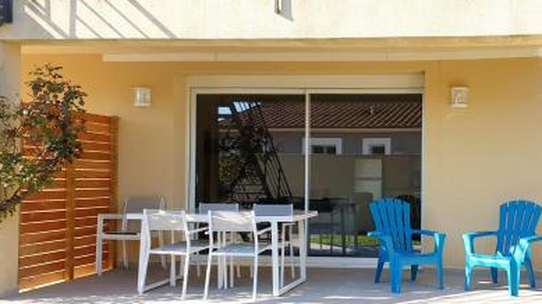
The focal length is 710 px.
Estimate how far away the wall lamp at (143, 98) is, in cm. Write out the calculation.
Edge pixels: (142, 87), (142, 107)
True size ~ 25.4 cm
Apparent size = 107 - 87 = 20 px
Distance from the camera = focal length * true size / apparent size = 710 * 25.4 / 20 = 901.7 cm
